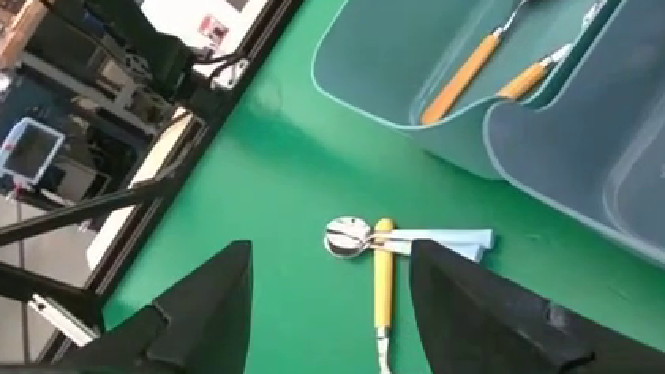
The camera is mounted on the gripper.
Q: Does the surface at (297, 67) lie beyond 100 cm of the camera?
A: No.
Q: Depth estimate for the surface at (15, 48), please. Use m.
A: Approximately 2.285 m.
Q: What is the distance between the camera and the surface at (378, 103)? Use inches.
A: Approximately 17.7 in.
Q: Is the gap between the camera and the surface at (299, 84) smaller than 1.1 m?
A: Yes.
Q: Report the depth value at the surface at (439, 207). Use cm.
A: Approximately 42.6 cm.
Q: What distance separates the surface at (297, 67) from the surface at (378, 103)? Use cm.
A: Approximately 25.0 cm.
